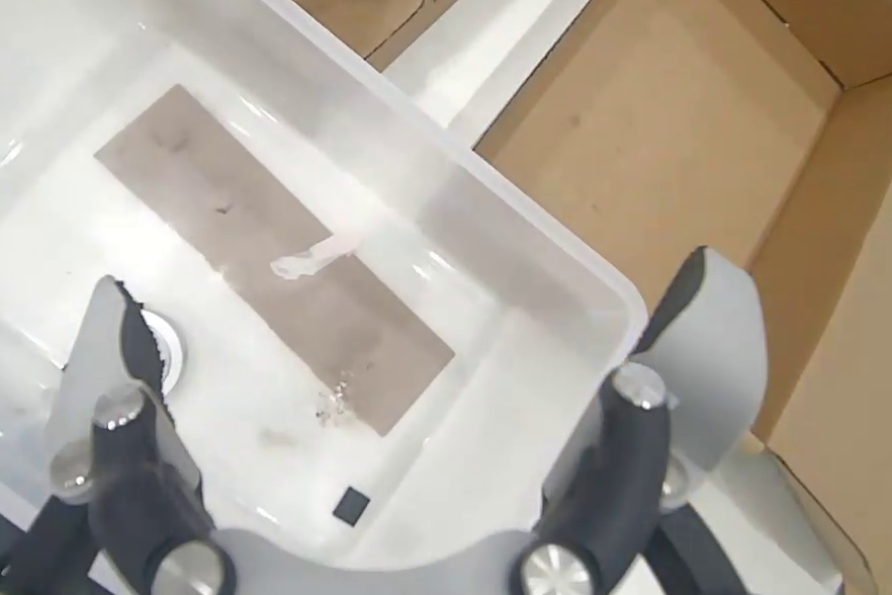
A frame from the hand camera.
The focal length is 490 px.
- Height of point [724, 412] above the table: 19.6 centimeters.
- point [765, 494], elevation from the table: 0.0 centimeters.
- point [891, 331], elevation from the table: 5.1 centimeters.
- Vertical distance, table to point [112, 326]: 15.7 centimeters.
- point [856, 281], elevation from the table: 6.6 centimeters.
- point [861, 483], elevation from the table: 4.7 centimeters.
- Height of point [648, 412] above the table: 19.8 centimeters.
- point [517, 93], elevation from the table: 0.0 centimeters.
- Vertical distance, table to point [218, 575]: 20.4 centimeters.
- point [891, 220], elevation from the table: 6.5 centimeters.
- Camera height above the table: 26.7 centimeters.
